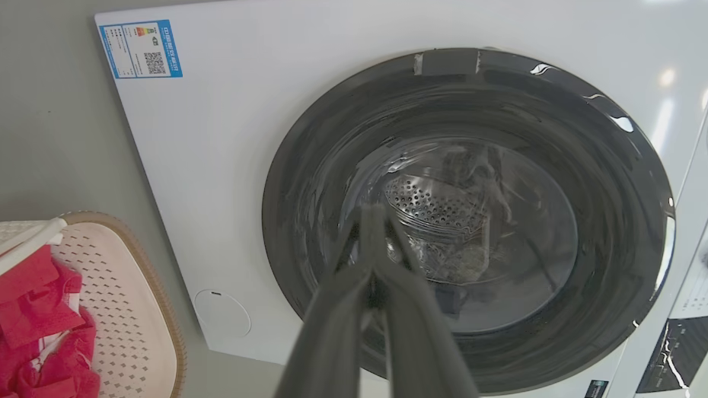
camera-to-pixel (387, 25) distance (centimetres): 36
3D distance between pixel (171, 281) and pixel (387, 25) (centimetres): 54
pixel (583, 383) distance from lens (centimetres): 51
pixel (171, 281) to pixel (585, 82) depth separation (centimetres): 32
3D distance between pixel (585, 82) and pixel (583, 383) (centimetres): 43
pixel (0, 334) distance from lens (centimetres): 36
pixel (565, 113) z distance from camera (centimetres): 34
